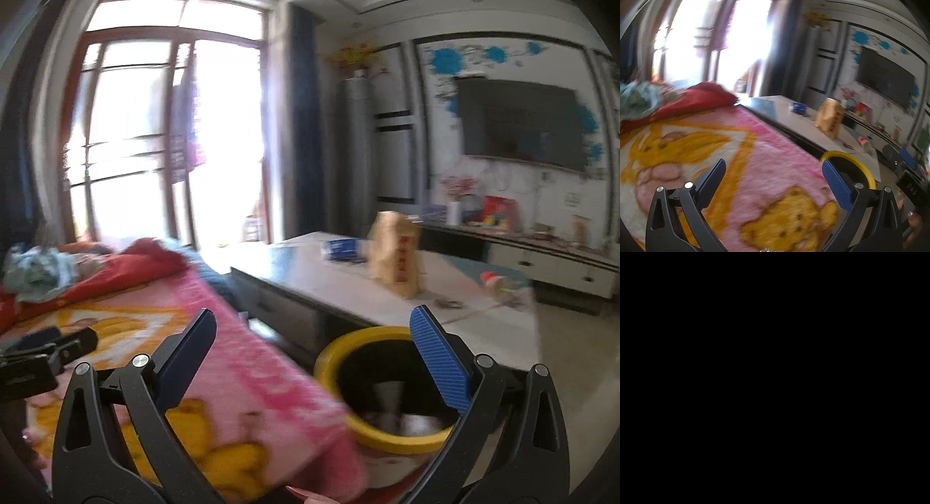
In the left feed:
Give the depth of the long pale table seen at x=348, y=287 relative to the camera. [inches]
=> around 31.3 inches
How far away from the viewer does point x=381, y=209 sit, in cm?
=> around 241.6 centimeters
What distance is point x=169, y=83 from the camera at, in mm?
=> around 1218 millimeters
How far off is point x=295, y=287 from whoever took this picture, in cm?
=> around 81.5 centimeters
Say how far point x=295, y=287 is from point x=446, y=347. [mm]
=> around 755 millimeters
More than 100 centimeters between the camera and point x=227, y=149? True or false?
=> true
